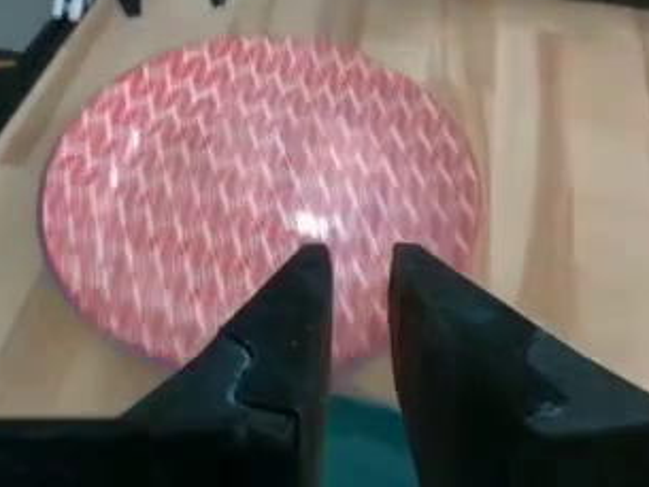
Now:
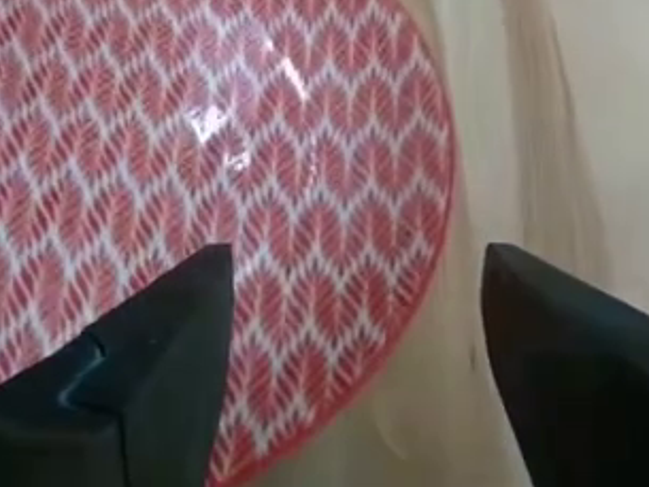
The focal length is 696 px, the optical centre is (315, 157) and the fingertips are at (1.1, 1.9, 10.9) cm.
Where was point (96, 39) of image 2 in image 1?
[272, 128]
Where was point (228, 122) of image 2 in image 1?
[345, 189]
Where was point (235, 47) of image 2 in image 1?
[355, 147]
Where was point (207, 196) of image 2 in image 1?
[326, 227]
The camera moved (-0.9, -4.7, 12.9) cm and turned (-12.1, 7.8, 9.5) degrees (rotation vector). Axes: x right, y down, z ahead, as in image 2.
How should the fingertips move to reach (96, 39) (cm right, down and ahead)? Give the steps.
In image 1: (272, 128)
Lens distortion: small
Without the rotation = (272, 128) rotated by (12.1, -7.8, -9.5) degrees = (156, -8)
Parallax in x = 156 − 96 = 60 px
Pixels from centre = 156 − 315 = -159 px
Depth = (focal length × move right − pixels from centre × move ahead) / parallax = (696 × (-0.9) − (-159) × 12.9) / 60 = (-626.4 − (-2051.1)) / 60 = 1424.7 / 60 = 23.7 cm
Right of the camera = (x − centre x) × depth / focal length = (96 − 315) × 23.7 / 696 = -7.5 cm
Down from the camera = (y − centre y) × depth / focal length = (39 − 157) × 23.7 / 696 = -4.0 cm
Offset = (right, down, depth) − fingertips = (-7.5, -4.0, 23.7) − (1.1, 1.9, 10.9) = (-8.6, -5.9, 12.8) cm
Between the fingers? no
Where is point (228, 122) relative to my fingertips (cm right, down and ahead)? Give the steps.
In image 1: (345, 189)
Lens distortion: small
Without the rotation = (345, 189) rotated by (12.1, -7.8, -9.5) degrees = (242, 44)
Parallax in y = 44 − 122 = -78 px
Pixels from centre = 44 − 157 = -113 px
Depth = (focal length × move down − pixels from centre × move ahead) / parallax = (696 × (-4.7) − (-113) × 12.9) / (-78) = (-3271.2 − (-1457.7)) / (-78) = -1813.5 / (-78) = 23.2 cm
Right of the camera = (x − centre x) × depth / focal length = (228 − 315) × 23.2 / 696 = -2.9 cm
Down from the camera = (y − centre y) × depth / focal length = (122 − 157) × 23.2 / 696 = -1.2 cm
Offset = (right, down, depth) − fingertips = (-2.9, -1.2, 23.2) − (1.1, 1.9, 10.9) = (-4.0, -3.1, 12.3) cm
Between the fingers? no
